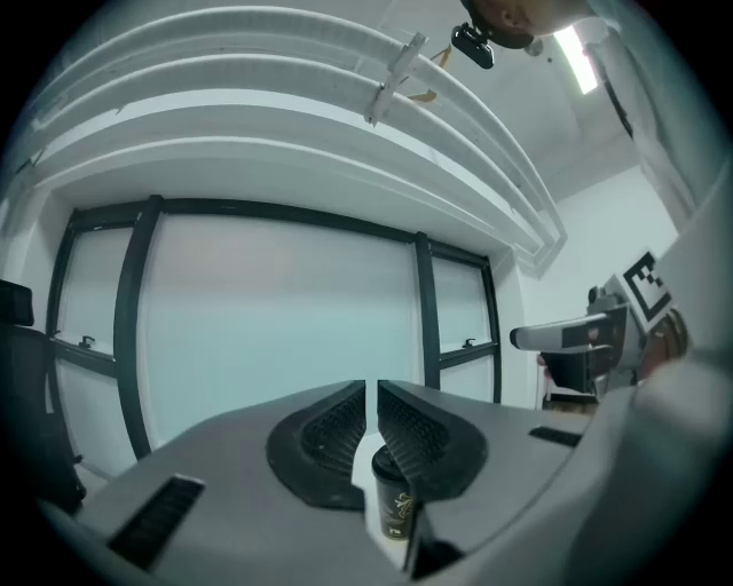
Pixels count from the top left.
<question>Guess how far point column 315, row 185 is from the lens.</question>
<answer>70.4 centimetres</answer>
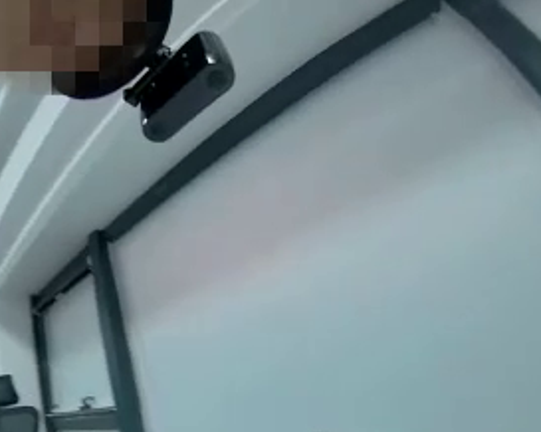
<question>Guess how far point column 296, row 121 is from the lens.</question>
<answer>102.3 centimetres</answer>
